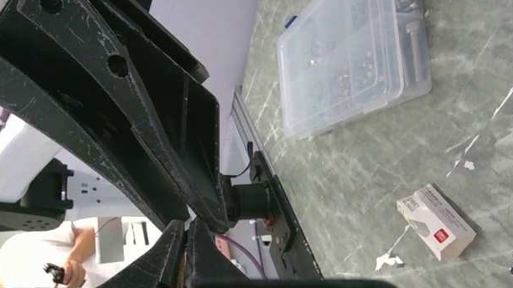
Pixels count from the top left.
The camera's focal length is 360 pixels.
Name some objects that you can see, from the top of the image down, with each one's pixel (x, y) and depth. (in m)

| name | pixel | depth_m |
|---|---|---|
| silver metal part | [413, 28] | 0.290 |
| small cardboard box | [448, 234] | 0.262 |

